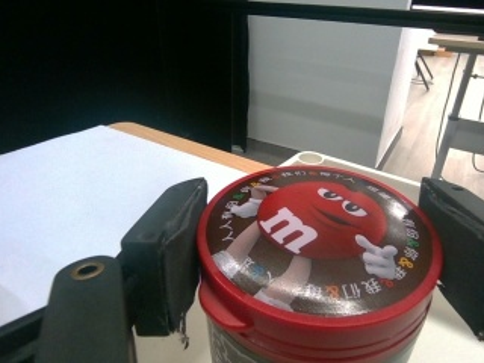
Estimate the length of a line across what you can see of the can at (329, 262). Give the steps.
Physical size ≈ 5.1 cm
Opposite edges: (202, 264), (441, 262)
Apparent size = √((441 − 202)² + (264 − 262)²) = 239 px
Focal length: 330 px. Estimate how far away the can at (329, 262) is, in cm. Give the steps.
Distance = focal length × physical size / apparent size = 330 × 5.1 / 239 = 7.0 cm
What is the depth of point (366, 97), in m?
1.538
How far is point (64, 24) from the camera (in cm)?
94.3
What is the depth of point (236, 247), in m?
0.071
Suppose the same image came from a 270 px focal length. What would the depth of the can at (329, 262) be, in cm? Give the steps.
Distance = focal length × physical size / apparent size = 270 × 5.1 / 239 = 5.8 cm
